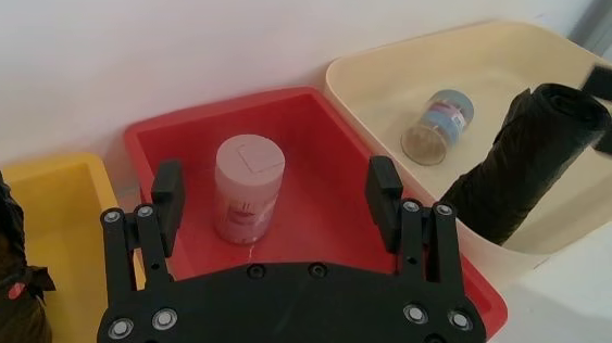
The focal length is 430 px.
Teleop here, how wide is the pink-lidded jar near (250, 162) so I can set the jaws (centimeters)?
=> About 4.5 centimeters
